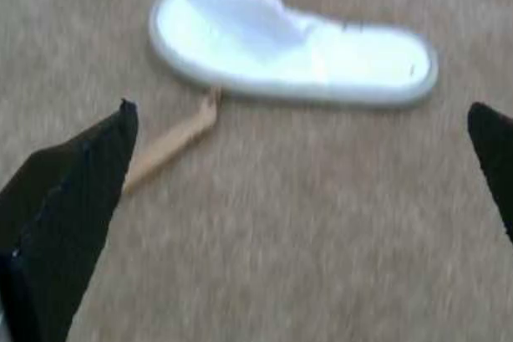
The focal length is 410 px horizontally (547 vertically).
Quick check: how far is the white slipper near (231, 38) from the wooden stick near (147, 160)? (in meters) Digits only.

0.126

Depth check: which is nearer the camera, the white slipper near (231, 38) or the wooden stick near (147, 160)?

wooden stick

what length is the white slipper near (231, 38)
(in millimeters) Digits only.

278

